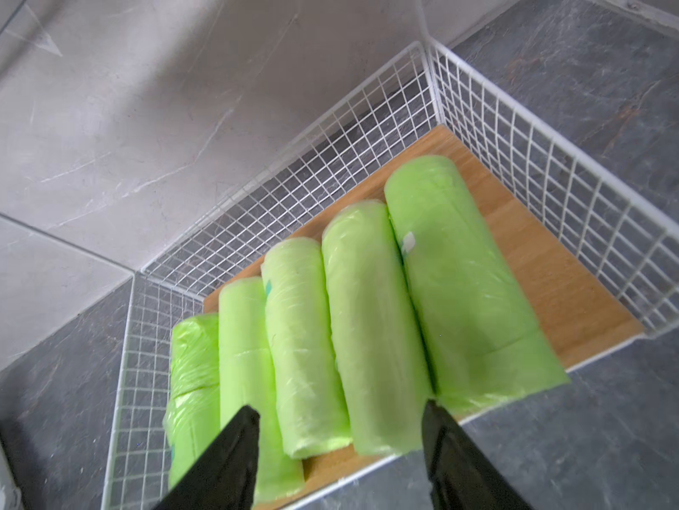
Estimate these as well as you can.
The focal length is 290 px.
From the viewpoint of this photo, the green rolls is 15.6 cm away.
The green rolls is roughly 4.9 cm across.
